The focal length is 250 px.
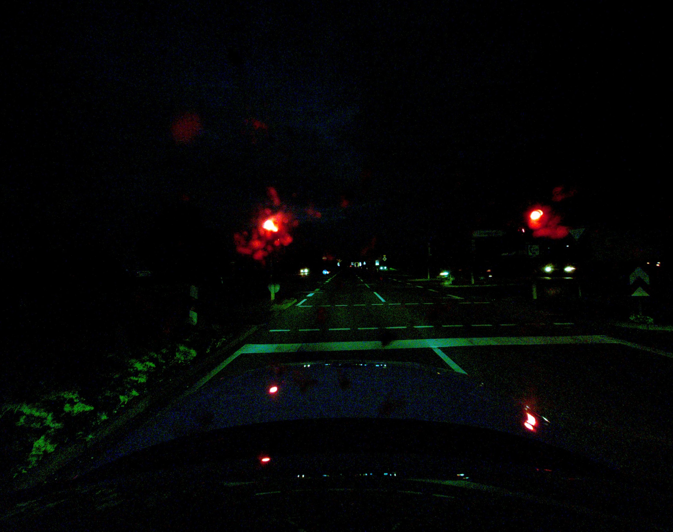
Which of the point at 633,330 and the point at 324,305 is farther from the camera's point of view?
the point at 324,305

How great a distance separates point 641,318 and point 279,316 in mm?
9003

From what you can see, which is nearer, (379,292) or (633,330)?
(633,330)

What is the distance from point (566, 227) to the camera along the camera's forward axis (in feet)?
34.0

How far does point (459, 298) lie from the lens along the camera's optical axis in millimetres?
11472

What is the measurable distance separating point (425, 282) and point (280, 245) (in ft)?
49.6

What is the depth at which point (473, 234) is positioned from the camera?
1759 cm

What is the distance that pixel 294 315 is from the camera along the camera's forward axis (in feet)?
26.0

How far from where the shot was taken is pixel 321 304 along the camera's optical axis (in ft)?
33.9

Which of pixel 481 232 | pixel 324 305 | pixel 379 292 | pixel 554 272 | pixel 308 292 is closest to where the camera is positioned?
pixel 324 305

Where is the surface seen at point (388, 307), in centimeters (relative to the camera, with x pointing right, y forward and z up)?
(173, 918, -153)

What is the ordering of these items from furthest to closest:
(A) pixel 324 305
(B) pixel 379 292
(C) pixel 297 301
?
1. (B) pixel 379 292
2. (C) pixel 297 301
3. (A) pixel 324 305

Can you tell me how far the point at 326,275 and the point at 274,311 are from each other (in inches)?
1128

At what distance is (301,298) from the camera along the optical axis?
12.4 metres

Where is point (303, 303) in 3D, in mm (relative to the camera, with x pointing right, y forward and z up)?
(-1566, 10380, -1598)

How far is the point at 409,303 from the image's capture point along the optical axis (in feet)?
33.2

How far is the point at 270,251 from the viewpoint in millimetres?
10804

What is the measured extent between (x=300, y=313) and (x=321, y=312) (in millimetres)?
683

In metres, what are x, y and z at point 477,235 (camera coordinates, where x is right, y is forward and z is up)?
(9.50, 17.57, 2.00)

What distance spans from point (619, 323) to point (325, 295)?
10564 mm

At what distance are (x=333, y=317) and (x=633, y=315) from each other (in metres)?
7.32

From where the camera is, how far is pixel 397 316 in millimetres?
7391

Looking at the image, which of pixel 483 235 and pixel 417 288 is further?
pixel 483 235
